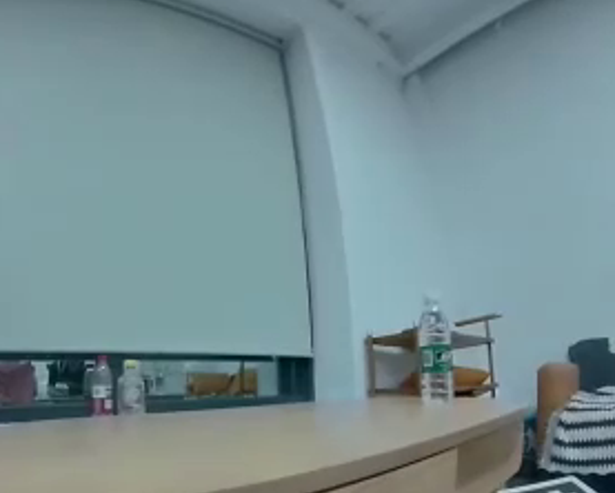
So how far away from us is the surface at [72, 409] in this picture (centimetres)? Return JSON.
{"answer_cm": 87.2}
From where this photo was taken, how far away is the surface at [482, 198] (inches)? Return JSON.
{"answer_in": 88.4}
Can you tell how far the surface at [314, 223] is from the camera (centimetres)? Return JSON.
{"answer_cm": 175.2}
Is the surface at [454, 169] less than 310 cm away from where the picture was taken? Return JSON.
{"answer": true}
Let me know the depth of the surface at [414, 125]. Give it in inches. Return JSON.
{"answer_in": 103.1}
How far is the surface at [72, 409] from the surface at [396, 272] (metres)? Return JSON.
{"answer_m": 1.612}
